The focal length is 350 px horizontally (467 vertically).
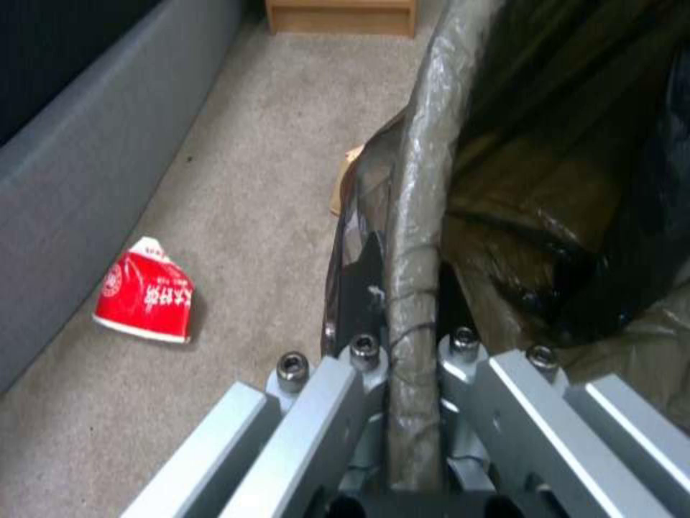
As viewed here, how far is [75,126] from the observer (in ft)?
1.548

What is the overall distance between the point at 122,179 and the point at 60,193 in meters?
0.110

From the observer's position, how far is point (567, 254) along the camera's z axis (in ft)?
0.736

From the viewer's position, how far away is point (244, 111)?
78.9 centimetres

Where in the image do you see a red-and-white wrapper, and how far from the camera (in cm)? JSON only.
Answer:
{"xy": [148, 299], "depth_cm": 49.3}

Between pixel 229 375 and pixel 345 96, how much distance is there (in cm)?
54.5

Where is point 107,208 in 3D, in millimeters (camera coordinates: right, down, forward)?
(-377, -64, 551)

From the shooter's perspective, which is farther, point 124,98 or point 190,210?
point 190,210

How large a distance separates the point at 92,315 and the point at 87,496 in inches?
8.25

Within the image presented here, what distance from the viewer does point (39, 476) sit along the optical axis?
1.364ft

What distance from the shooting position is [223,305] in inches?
20.78

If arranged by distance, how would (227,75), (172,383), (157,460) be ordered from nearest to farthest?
(157,460) → (172,383) → (227,75)

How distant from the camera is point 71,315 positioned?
1.730 ft

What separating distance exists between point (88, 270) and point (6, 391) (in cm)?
15.3

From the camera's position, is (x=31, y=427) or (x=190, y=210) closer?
(x=31, y=427)

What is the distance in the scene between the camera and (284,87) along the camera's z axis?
0.834m

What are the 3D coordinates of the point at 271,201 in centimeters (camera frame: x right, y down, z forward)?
(-13.2, -8.2, 63.8)

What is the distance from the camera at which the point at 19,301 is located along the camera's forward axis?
0.452m
